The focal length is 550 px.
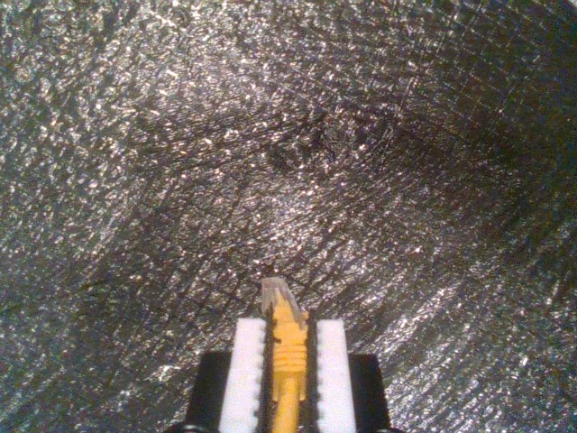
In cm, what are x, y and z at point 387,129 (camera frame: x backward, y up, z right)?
(-25.2, 3.9, 4.2)

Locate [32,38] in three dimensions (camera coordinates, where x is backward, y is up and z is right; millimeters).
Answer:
(-233, 74, -110)

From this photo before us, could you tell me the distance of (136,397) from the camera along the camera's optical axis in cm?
23.7

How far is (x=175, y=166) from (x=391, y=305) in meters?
0.12

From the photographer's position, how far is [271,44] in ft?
0.80

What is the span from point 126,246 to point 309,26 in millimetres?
126

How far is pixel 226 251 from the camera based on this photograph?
0.24 meters

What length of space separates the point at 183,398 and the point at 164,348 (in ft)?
0.08

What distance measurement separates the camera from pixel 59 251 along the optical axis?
9.22 inches

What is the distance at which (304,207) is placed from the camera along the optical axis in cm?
24.6

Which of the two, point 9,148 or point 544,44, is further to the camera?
point 544,44

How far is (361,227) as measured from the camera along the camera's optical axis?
249 mm

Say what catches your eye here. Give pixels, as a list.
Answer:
- clear plug (275, 293)
- cable (286, 360)

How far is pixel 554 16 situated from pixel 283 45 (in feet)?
0.43

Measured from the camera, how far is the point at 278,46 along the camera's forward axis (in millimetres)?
245

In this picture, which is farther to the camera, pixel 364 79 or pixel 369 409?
pixel 364 79

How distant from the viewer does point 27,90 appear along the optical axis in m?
0.23
